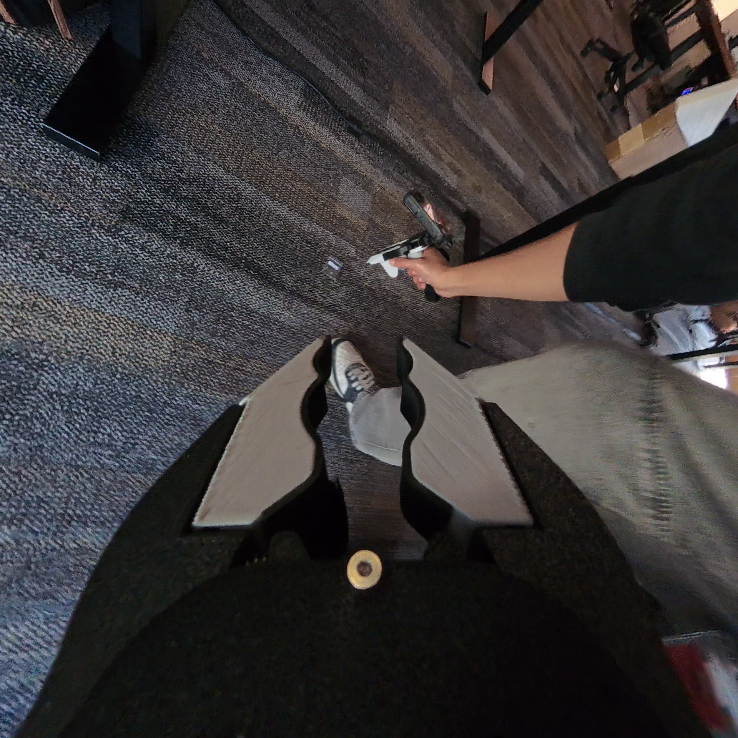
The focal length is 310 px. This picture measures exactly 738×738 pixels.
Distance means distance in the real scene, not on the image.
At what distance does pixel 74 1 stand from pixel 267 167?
0.357m

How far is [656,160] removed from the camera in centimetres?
255.9

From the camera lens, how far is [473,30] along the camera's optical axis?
1.521 metres

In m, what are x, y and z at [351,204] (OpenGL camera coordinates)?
(-0.050, 0.472, -0.890)

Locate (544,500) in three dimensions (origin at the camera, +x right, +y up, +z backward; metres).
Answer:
(0.038, -0.028, -0.067)

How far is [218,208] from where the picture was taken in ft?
2.193

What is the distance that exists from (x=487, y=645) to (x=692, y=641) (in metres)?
0.238

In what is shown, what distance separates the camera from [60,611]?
17.43 inches

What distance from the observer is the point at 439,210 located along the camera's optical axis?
1.129m

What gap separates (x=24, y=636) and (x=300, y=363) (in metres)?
0.652

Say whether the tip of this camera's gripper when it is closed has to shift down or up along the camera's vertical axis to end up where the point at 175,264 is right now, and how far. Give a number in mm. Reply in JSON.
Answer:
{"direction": "up", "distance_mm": 190}

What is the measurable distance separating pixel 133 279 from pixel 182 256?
98 millimetres

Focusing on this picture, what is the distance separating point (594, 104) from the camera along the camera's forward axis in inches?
103.52

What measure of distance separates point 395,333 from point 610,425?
67.4 centimetres

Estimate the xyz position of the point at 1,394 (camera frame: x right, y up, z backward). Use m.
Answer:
(-0.528, -0.037, -0.445)

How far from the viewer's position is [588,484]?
0.252 meters

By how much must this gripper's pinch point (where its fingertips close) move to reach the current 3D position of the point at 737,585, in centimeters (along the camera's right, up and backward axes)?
(21.3, -14.0, -2.7)

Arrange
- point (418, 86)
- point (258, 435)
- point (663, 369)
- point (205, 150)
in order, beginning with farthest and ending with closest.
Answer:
point (418, 86)
point (205, 150)
point (663, 369)
point (258, 435)

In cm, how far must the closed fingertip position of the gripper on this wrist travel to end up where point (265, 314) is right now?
59.6

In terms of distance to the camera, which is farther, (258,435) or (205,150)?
(205,150)

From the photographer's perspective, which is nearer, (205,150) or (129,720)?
(129,720)

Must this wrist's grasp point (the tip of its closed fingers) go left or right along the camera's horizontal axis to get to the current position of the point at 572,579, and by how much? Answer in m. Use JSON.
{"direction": "right", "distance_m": 0.036}

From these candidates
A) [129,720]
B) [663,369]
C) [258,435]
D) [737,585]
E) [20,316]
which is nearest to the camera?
[129,720]

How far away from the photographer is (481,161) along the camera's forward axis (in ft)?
4.479

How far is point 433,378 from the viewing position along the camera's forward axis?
0.105m

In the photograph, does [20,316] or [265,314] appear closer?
[20,316]

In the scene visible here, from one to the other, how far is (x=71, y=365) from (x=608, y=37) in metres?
5.265
